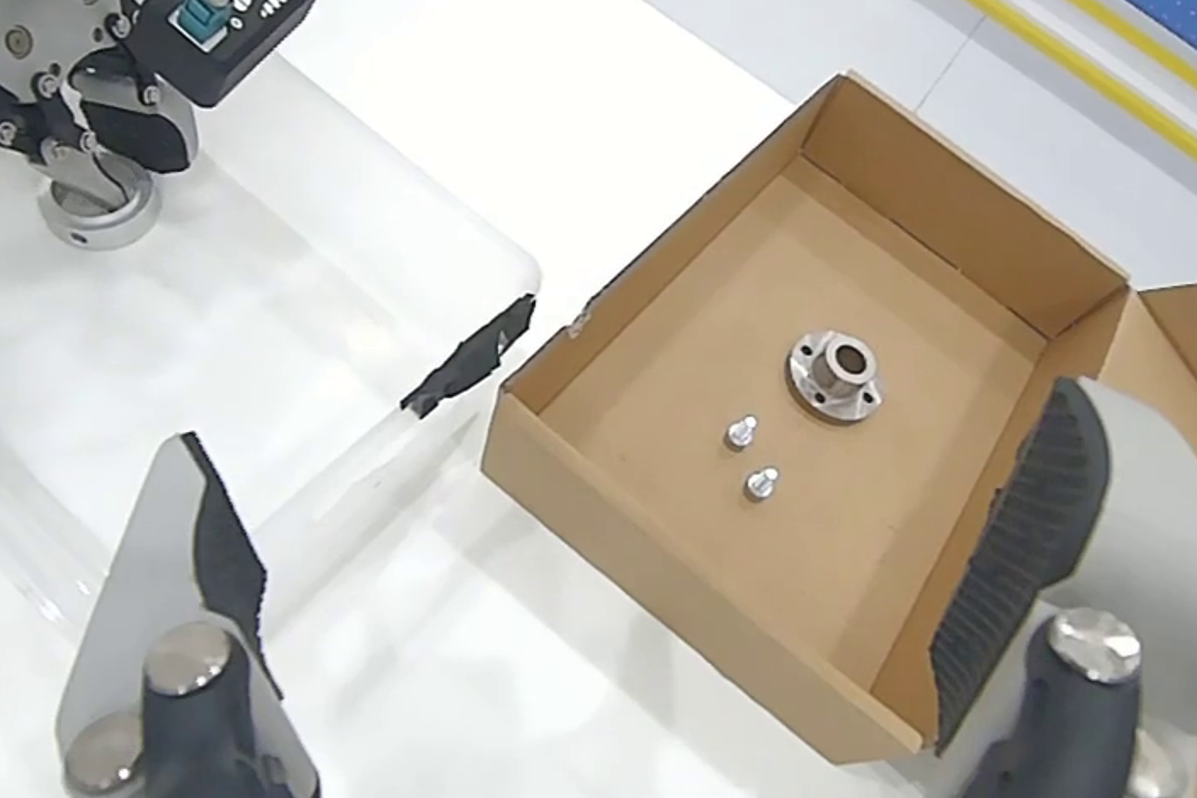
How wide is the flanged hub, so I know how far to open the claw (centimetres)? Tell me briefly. Maybe 4.8 centimetres.
